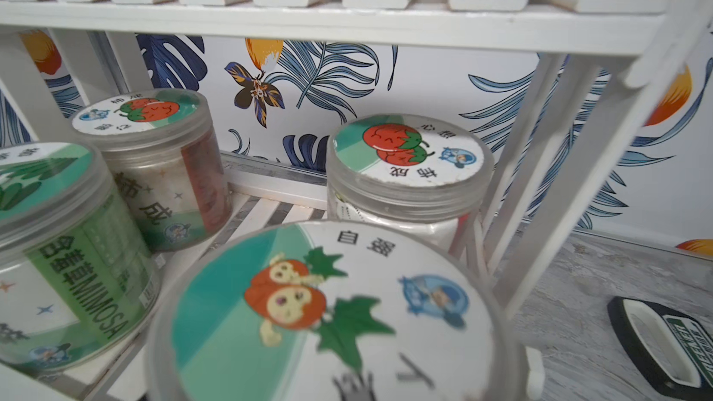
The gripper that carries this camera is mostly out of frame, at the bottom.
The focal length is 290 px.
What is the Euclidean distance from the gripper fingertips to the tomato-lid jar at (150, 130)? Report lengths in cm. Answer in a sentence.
The straight-line distance between the gripper tips and the tomato-lid jar at (150, 130) is 15.9 cm.
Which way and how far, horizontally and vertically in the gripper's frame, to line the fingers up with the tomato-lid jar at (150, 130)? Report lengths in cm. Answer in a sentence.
The gripper should go 10.5 cm to the left and 5.3 cm up.
